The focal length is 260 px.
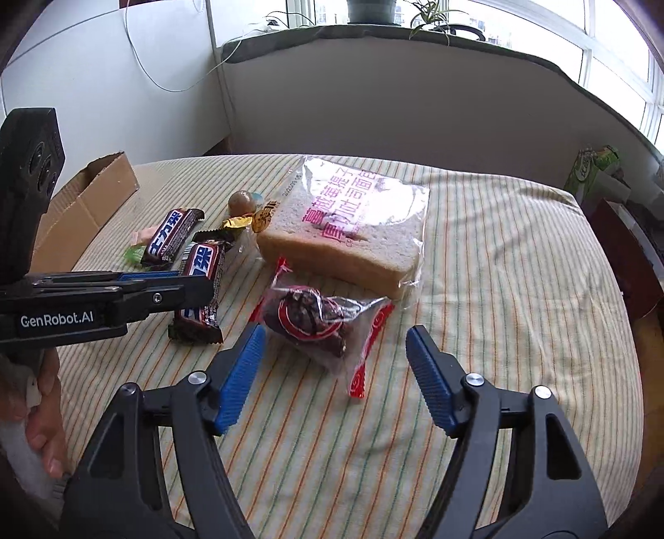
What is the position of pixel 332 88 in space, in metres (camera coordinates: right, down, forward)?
(-0.003, -0.447, 0.547)

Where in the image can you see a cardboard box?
(79, 216)

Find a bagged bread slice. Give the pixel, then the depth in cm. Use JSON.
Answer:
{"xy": [353, 232], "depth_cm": 14.9}

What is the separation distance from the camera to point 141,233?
8.06 inches

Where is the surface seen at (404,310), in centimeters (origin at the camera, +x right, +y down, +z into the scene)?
(4.3, 3.0, 15.0)

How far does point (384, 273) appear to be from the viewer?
0.459 feet

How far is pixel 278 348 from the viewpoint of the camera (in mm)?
137

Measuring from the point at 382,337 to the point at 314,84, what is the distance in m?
0.655

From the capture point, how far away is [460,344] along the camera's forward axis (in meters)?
0.132

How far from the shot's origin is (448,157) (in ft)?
1.972

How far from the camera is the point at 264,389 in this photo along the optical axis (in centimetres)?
12.1

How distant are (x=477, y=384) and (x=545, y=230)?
0.696 feet

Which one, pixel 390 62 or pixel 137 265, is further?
pixel 390 62

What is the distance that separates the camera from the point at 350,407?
0.374 ft

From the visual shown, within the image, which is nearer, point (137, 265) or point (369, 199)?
point (369, 199)

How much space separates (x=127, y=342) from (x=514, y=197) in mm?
377

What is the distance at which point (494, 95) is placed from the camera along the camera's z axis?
0.431 m

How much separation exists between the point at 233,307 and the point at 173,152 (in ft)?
1.993

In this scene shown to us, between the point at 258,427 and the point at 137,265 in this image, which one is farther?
the point at 137,265
